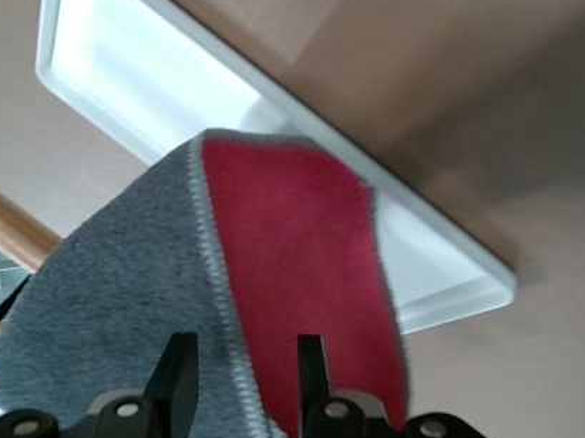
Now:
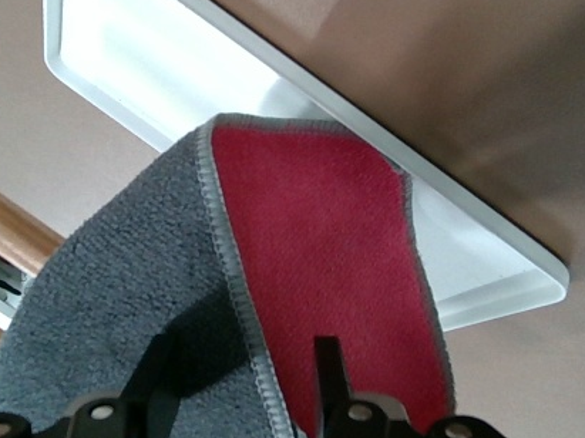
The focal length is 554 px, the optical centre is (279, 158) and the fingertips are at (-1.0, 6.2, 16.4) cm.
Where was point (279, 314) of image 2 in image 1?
[255, 312]
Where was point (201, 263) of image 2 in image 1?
[188, 264]
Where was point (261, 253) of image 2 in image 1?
[241, 256]
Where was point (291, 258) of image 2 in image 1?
[267, 261]
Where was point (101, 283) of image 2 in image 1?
[97, 279]
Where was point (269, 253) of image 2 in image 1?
[248, 256]
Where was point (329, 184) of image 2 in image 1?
[302, 194]
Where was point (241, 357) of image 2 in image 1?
[220, 351]
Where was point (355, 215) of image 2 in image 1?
[325, 223]
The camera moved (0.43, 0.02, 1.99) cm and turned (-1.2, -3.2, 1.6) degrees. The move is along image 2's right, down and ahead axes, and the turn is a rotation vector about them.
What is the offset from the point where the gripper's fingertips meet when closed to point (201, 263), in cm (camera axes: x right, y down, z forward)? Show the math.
Match in image 1: (188, 264)
Lens distortion: small
Without the rotation = (188, 264) rotated by (1.2, 3.2, -1.6) degrees = (223, 253)
Parallax in x = 223 − 201 = 22 px
Pixels from centre = 223 − 279 = -56 px
Depth = (focal length × move right − pixels from centre × move ahead) ÷ parallax = (554 × 0.43 − (-56) × 1.99) ÷ 22 = (238.22 − (-111.44)) ÷ 22 = 349.66 ÷ 22 = 15.9 cm
Right of the camera = (x − centre x) × depth ÷ focal length = (201 − 279) × 15.9 ÷ 554 = -2.2 cm
Down from the camera = (y − centre y) × depth ÷ focal length = (263 − 158) × 15.9 ÷ 554 = 3.0 cm
From the fingertips = (right, down, depth) − fingertips = (-2.2, 3.0, 15.9) − (-1.0, 6.2, 16.4) = (-1.2, -3.2, -0.5) cm
If I closed now, would that point be between the fingertips? no
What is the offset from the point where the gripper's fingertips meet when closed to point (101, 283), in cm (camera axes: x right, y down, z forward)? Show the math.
Match in image 1: (97, 279)
Lens distortion: small
Without the rotation = (97, 279) rotated by (1.2, 3.2, -1.6) degrees = (135, 270)
Parallax in x = 135 − 101 = 34 px
Pixels from centre = 135 − 279 = -144 px
Depth = (focal length × move right − pixels from centre × move ahead) ÷ parallax = (554 × 0.43 − (-144) × 1.99) ÷ 34 = (238.22 − (-286.56)) ÷ 34 = 524.78 ÷ 34 = 15.4 cm
Right of the camera = (x − centre x) × depth ÷ focal length = (101 − 279) × 15.4 ÷ 554 = -4.9 cm
Down from the camera = (y − centre y) × depth ÷ focal length = (283 − 158) × 15.4 ÷ 554 = 3.5 cm
From the fingertips = (right, down, depth) − fingertips = (-4.9, 3.5, 15.4) − (-1.0, 6.2, 16.4) = (-3.9, -2.7, -1.0) cm
If I closed now, would that point be between the fingertips? no
